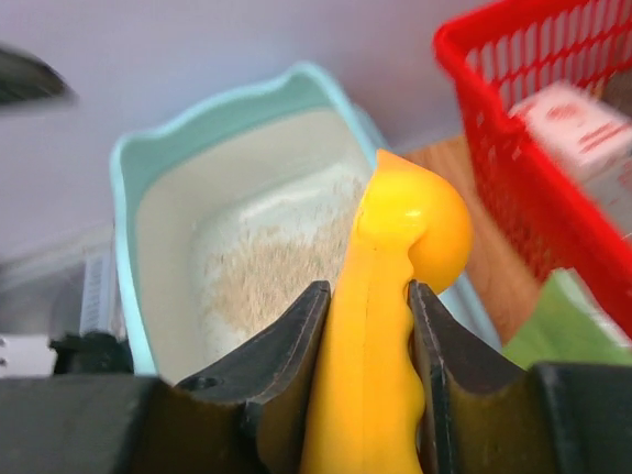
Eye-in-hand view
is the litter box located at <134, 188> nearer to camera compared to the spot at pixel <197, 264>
Yes

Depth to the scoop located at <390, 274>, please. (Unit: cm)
Approximately 13.9 centimetres

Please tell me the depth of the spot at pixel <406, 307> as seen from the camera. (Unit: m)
Approximately 0.126 metres

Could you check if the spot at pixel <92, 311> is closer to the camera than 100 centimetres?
Yes

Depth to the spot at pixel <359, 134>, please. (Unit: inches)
Approximately 19.0 inches

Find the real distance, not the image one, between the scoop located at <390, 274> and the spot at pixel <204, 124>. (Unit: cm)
Approximately 50.6 centimetres

